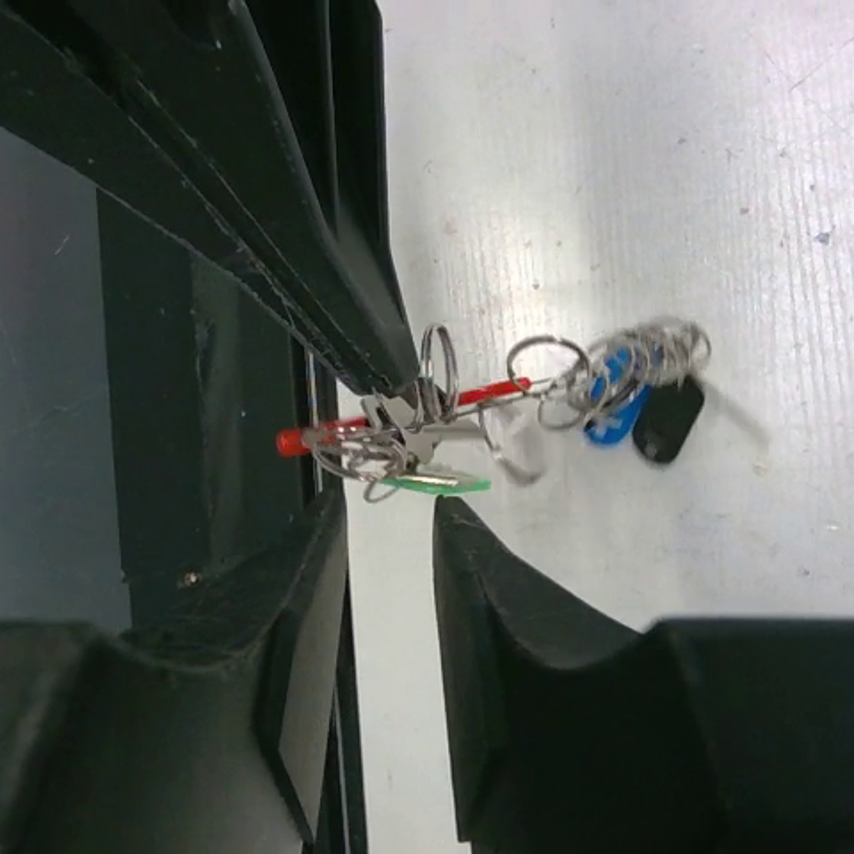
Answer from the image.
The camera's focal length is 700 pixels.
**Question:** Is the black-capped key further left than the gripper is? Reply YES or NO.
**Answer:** NO.

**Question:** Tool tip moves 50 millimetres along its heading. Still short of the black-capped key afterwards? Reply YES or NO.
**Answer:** YES.

